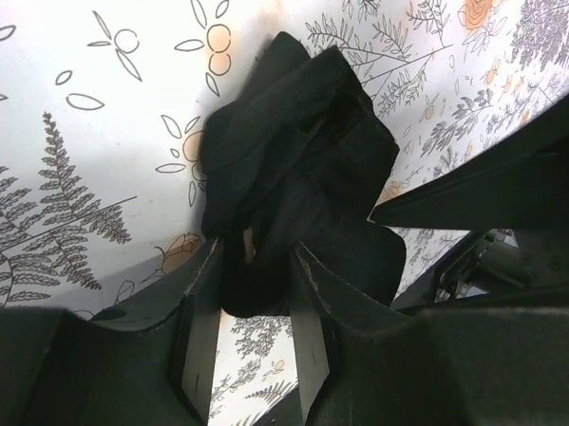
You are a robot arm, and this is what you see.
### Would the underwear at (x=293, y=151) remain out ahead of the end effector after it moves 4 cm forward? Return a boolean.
False

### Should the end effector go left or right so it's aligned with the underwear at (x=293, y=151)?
Right

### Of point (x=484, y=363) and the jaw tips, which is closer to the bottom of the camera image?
Point (x=484, y=363)

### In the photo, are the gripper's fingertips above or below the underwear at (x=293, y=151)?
Below

